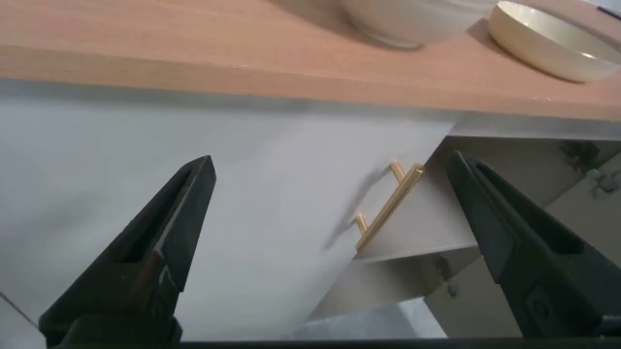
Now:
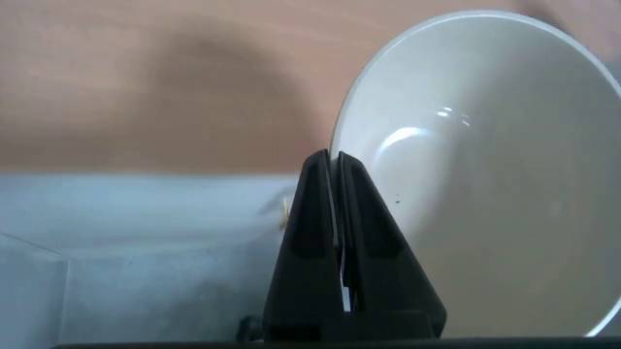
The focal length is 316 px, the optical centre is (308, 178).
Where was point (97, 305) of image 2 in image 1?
out of view
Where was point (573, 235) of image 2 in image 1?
out of view
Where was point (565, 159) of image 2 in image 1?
out of view
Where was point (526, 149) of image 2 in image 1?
out of view
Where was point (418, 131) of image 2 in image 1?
out of view
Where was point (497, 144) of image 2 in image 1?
out of view
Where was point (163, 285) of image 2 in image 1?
out of view
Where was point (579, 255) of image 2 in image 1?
out of view
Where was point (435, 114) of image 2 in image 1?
out of view
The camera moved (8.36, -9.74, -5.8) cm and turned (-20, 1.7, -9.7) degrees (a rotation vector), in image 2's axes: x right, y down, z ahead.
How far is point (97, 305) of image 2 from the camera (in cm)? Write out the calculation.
Match in image 1: out of view, so can't triangulate
Depth by eye ≈ 77.1 cm
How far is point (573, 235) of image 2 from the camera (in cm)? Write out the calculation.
Match in image 1: out of view, so can't triangulate
Depth by eye ≈ 15.1 cm
